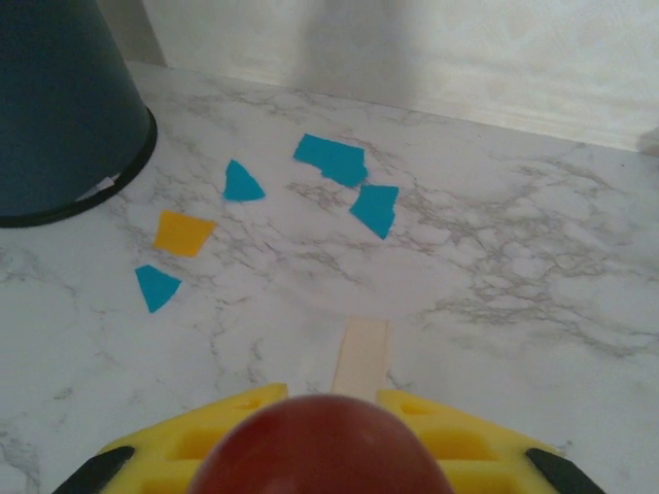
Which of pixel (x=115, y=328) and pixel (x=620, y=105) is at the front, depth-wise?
pixel (x=115, y=328)

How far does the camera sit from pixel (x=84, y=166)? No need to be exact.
about 40 centimetres

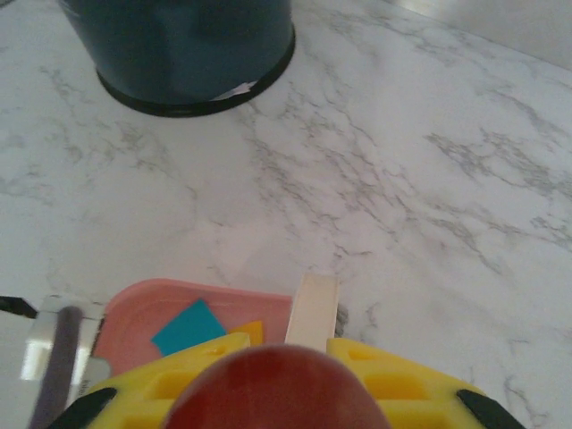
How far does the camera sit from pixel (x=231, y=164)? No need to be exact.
about 33 centimetres

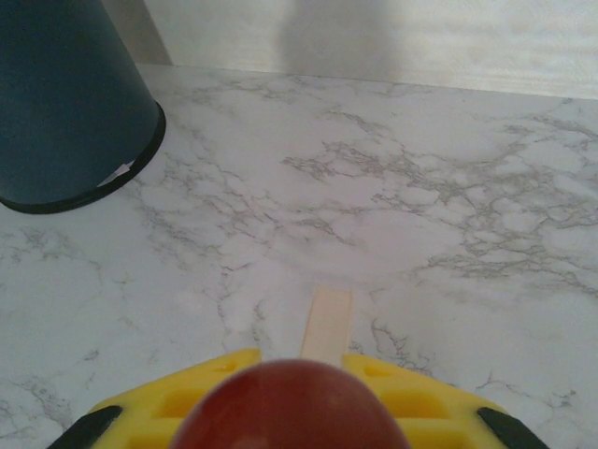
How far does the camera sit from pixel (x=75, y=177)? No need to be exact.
about 40 centimetres

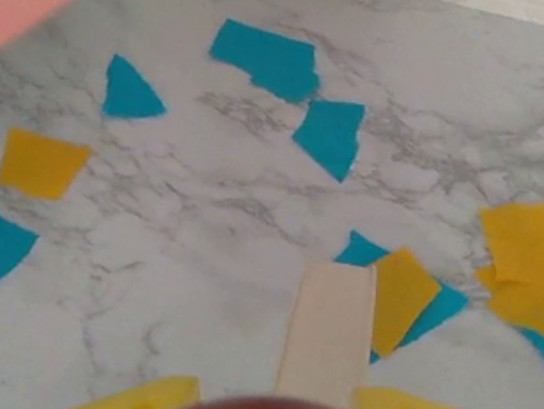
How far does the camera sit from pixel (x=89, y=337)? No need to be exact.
about 40 centimetres

